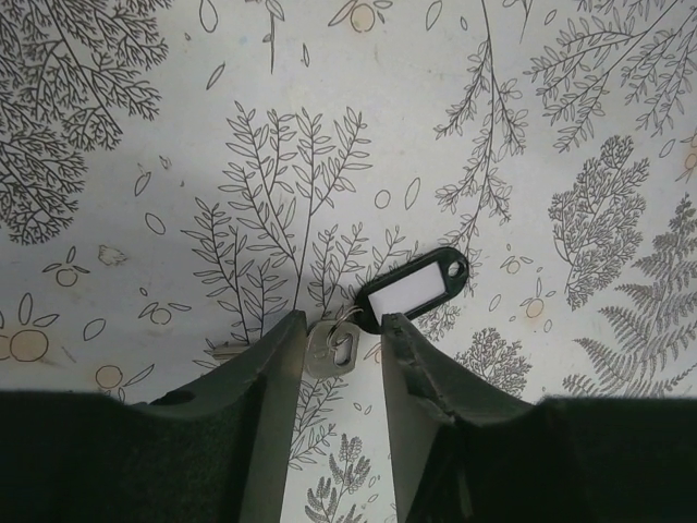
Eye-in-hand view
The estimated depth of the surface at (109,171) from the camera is 11.7 cm.
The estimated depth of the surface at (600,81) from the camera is 15.7 cm.
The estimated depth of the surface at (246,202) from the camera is 13.2 cm.
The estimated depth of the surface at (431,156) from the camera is 14.6 cm.
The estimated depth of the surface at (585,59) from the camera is 15.2 cm.
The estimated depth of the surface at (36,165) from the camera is 11.2 cm.
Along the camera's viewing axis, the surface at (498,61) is 14.2 cm out.
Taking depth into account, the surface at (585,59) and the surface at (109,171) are 16.4 cm apart.
